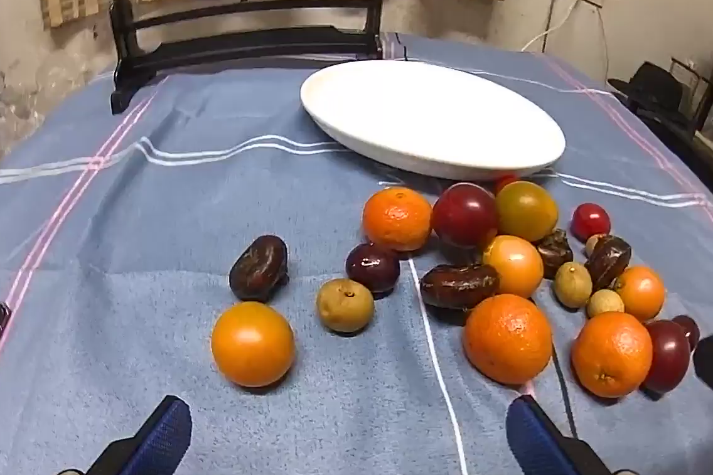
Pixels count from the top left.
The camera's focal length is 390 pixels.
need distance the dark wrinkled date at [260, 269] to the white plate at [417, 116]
264 millimeters

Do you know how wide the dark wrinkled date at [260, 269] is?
37 millimeters

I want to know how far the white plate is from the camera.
360 millimeters

